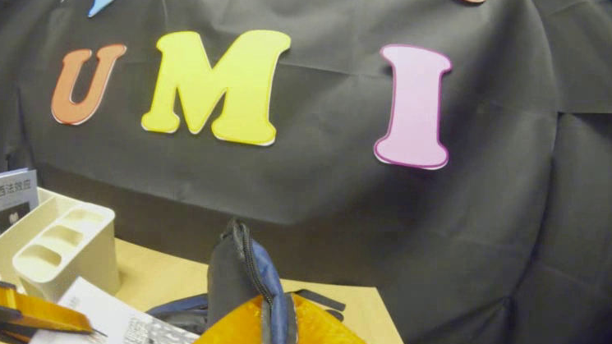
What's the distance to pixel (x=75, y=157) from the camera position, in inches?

23.1 inches

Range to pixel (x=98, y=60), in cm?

57.9 centimetres

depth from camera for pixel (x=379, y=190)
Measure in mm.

546 millimetres

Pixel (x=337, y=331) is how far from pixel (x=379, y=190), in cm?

47.7 centimetres

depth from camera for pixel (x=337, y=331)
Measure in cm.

9.1 centimetres

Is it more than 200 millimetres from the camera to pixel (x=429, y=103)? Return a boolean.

True

